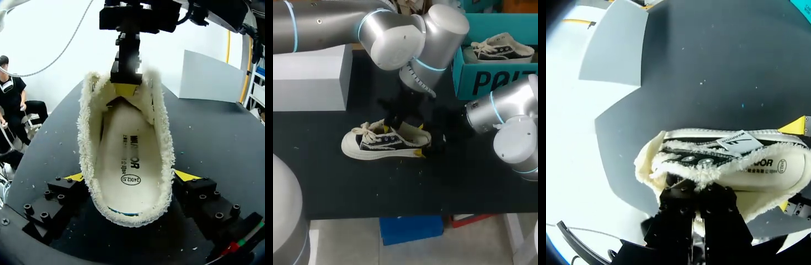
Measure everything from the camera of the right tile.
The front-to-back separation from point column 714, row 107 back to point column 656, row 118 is 2 in.
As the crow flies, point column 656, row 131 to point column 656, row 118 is 1 in.
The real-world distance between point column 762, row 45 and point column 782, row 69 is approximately 2 in.
